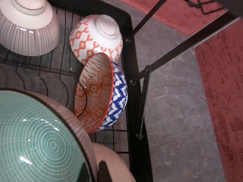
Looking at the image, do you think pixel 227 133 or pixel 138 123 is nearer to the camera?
pixel 138 123

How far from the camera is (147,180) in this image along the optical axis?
0.744 ft

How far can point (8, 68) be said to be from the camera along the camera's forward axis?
205mm

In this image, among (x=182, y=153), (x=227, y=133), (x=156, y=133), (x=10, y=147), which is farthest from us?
(x=227, y=133)

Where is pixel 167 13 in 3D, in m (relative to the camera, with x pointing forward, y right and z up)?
(0.557, 0.158, 0.264)

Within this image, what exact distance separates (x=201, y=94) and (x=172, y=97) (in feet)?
0.451

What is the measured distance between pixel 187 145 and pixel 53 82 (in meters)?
0.357

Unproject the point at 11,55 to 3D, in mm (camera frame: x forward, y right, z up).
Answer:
(214, -195, 60)

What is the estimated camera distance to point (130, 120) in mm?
284

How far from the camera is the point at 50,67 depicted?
24.7cm

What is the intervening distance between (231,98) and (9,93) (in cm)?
61.2

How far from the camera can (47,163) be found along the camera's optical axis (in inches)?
4.78

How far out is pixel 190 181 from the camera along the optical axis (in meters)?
0.360

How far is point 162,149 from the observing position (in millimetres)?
344

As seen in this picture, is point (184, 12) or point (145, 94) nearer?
point (145, 94)

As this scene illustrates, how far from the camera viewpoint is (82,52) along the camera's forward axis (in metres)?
0.251

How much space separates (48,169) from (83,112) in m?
0.126
